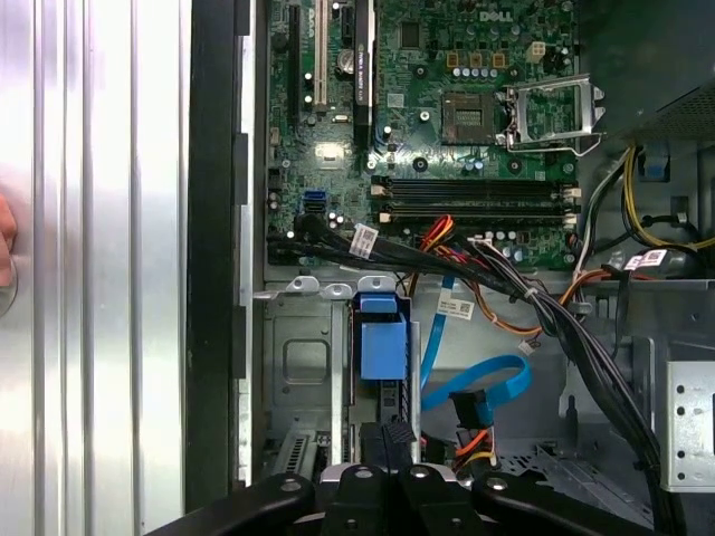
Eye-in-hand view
Q1. How far is the disk near <380, 347> from where the picture was taken in metres?
A1. Somewhere near 0.206 m.

Q2. Which one is closer to the lens, the spot at <240, 67> or the spot at <525, 203>, in this image?
A2. The spot at <240, 67> is in front.

Q3. Please report the distance between the lens and the spot at <236, 204>. In metres, please.
A3. It's 0.194 m away.

Q4. Which one is closer to the lens, the spot at <674, 203> or the spot at <570, 384>, in this image?
A4. The spot at <570, 384>, I think.

Q5. Tell me which of the spot at <220, 193> and the spot at <501, 94> sits nearer to the lens.
A5. The spot at <220, 193> is nearer the lens.

